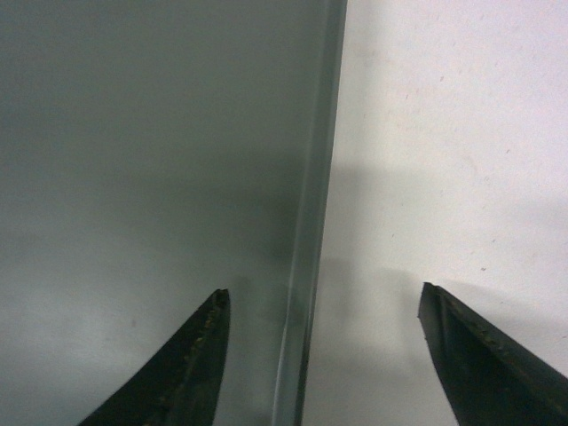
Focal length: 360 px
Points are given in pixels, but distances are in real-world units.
Please compute the straight-line distance between the point at x=340, y=255 and the point at x=60, y=116.
approx. 4.6 in
In terms of distance to the camera, which is greater: the point at x=543, y=51 or the point at x=340, y=255?
the point at x=543, y=51
i need the depth for the point at x=60, y=116
approx. 5.3 in
Report the depth value at the point at x=224, y=79.
approx. 5.5 in
